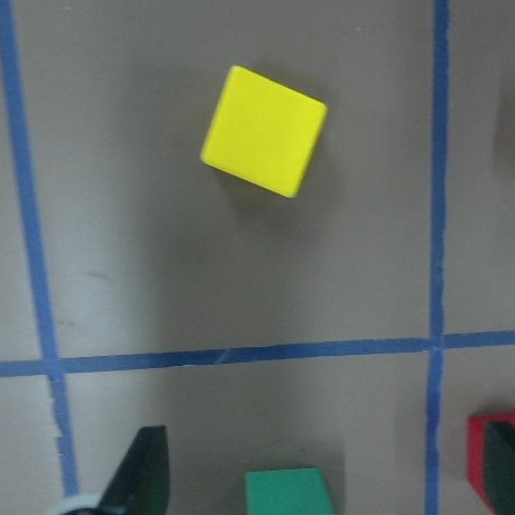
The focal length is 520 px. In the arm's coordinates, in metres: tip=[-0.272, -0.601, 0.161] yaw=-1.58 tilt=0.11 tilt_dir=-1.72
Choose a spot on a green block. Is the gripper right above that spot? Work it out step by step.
Green block: at (296, 492)
Going straight down, the gripper lands at: (275, 310)
Offset right in the image ≈ 0.008 m
Offset up in the image ≈ -0.110 m
Image right, in the arm's axes = (cos(yaw), sin(yaw)) = (cos(-1.58), sin(-1.58)) = (-0.009, -1.000)
Image up, in the arm's axes = (-sin(yaw), cos(yaw)) = (1.000, -0.009)
Move = offset right × image right + offset up × image up = 0.008 × (-0.009, -1.000) + (-0.110) × (1.000, -0.009) = (-0.110, -0.007) m
Goal = tip + move = (-0.272, -0.601) + (-0.110, -0.007) = (-0.382, -0.608) m
Length of the move = √((-0.110)² + (-0.007)²) = 0.110 m
Lined up (within 0.02 m)? 0.110 ≥ 0.02, so no
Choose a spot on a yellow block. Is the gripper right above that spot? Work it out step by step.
Yellow block: at (264, 130)
Going straight down, the gripper lands at: (275, 310)
Offset right in the image ≈ -0.007 m
Offset up in the image ≈ 0.104 m
Image right, in the arm's axes = (cos(yaw), sin(yaw)) = (cos(-1.58), sin(-1.58)) = (-0.009, -1.000)
Image up, in the arm's axes = (-sin(yaw), cos(yaw)) = (1.000, -0.009)
Move = offset right × image right + offset up × image up = -0.007 × (-0.009, -1.000) + 0.104 × (1.000, -0.009) = (0.104, 0.006) m
Goal = tip + move = (-0.272, -0.601) + (0.104, 0.006) = (-0.168, -0.595) m
Length of the move = √(0.104² + 0.006²) = 0.104 m
Lined up (within 0.02 m)? 0.104 ≥ 0.02, so no
